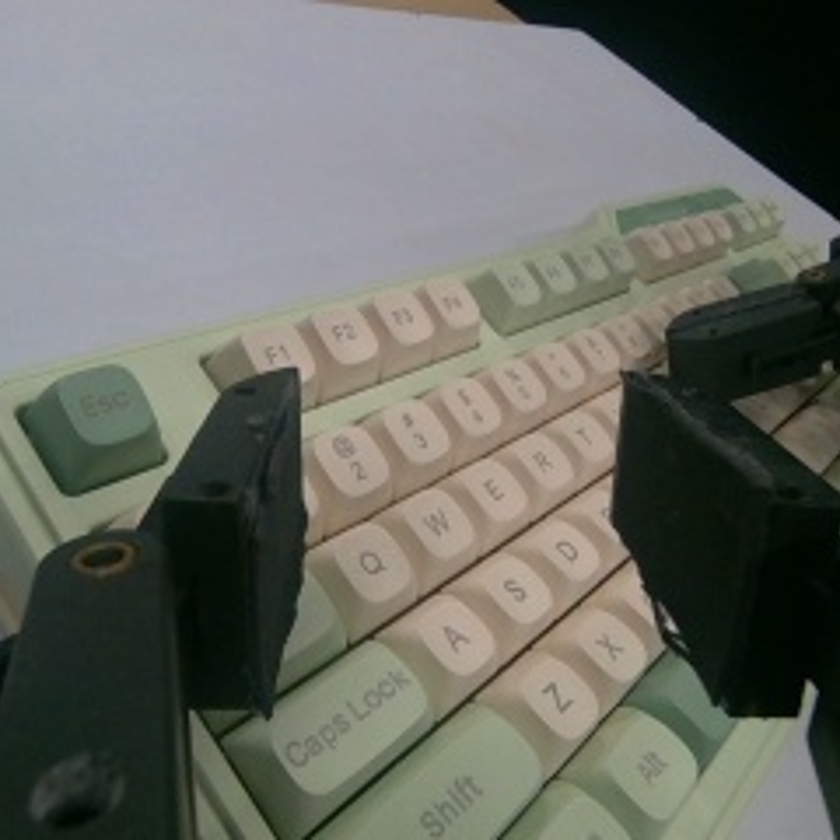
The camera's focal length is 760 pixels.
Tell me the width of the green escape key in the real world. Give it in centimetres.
1.9 cm

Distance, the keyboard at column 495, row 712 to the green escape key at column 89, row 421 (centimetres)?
8.3 cm

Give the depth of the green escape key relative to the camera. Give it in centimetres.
12.5 cm

